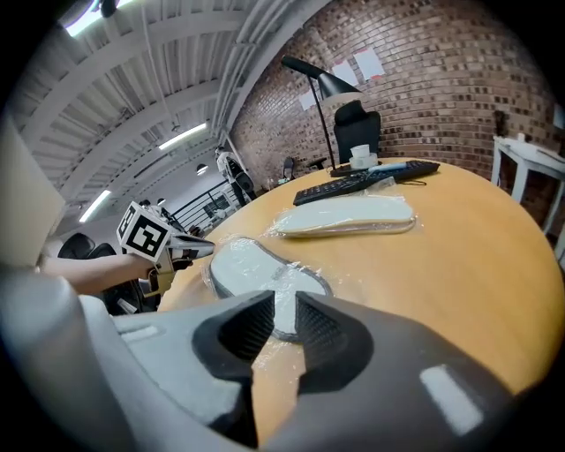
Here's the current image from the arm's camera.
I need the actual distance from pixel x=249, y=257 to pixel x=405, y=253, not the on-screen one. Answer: I get 23.8 centimeters.
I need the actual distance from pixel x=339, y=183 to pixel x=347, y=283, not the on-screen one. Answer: I get 29.3 centimeters.
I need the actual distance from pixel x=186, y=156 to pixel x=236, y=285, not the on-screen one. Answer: I get 566.3 centimeters.
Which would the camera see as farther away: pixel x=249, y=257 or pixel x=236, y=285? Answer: Pixel x=249, y=257, I'd say.
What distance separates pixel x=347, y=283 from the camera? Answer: Its depth is about 15.1 centimeters.
